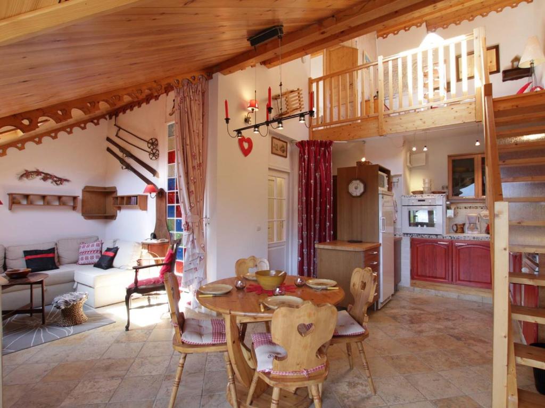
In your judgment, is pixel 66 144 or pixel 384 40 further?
pixel 384 40

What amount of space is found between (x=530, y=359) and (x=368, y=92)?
17.6 ft

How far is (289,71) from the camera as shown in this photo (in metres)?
4.91

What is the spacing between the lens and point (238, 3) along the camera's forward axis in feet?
7.56

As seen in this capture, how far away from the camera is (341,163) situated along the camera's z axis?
239 inches

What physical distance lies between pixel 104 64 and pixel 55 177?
359 centimetres

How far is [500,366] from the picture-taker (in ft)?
5.32

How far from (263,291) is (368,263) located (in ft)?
6.45

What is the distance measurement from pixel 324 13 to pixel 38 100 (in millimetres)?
3140

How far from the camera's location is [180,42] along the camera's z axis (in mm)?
2611

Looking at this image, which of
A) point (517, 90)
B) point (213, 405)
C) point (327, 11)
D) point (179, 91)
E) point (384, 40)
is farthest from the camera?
point (384, 40)

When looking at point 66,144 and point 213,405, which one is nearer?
point 213,405

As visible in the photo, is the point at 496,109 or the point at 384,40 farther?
the point at 384,40

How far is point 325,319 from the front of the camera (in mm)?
1486

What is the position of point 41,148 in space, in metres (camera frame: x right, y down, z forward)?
(-4.03, -0.97, 4.91)

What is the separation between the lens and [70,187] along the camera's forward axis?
17.2 ft

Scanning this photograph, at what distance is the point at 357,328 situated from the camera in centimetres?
215

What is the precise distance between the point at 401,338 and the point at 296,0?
3.54 metres

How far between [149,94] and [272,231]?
3052 millimetres

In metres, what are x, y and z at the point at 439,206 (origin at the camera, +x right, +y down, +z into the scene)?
(2.86, 0.05, 4.84)

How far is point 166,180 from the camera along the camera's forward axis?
14.8 feet

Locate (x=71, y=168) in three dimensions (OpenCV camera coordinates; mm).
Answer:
(-3741, -659, 5250)

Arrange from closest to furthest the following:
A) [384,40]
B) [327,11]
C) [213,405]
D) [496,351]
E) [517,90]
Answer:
[496,351]
[213,405]
[327,11]
[517,90]
[384,40]
